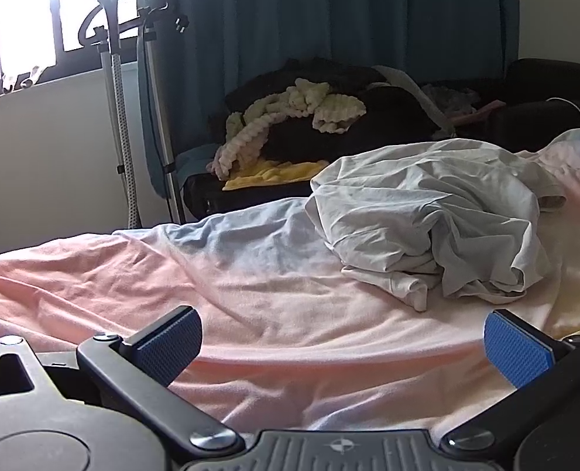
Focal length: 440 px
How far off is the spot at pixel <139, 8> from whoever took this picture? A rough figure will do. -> approximately 1.11 m
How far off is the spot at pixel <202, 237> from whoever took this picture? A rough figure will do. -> approximately 0.55 m
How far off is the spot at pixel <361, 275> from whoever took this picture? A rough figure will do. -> approximately 0.44 m
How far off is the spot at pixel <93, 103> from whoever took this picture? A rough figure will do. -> approximately 1.43 m
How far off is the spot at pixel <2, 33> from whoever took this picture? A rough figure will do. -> approximately 1.32 m
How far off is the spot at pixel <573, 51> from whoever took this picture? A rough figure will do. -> approximately 1.46 m
